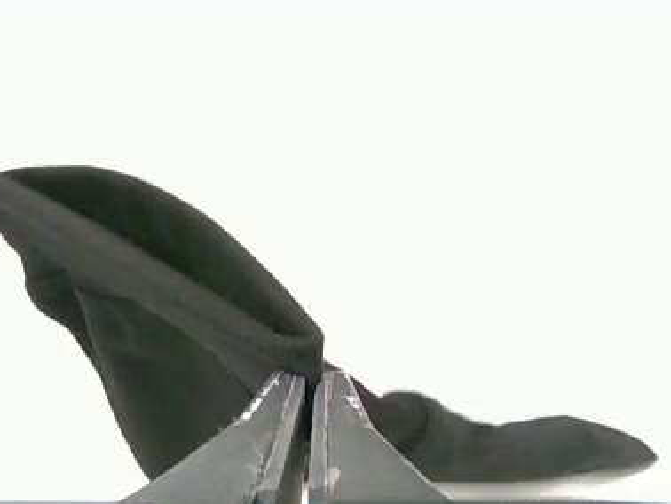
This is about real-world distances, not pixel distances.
Distance of the spot at pixel 574,396 relative to the spot at pixel 574,32? Answer in a sentence. From the spot at pixel 574,32 to the spot at pixel 574,396 it is 28.6 cm.
how far is it the spot at pixel 339,309 to the spot at pixel 267,412
Answer in a sentence. distance from the spot at pixel 339,309 to the spot at pixel 267,412 is roughly 43.5 cm
In three-dimensional space, how far apart are the spot at pixel 276,426 and the spot at pixel 474,87? Answer in a sentence. The spot at pixel 276,426 and the spot at pixel 474,87 are 53.2 cm apart.
At what distance from the camera does the spot at pixel 595,190 appear? Answer in a sentence. The range from the camera to the spot at pixel 595,190 is 52.5 cm.
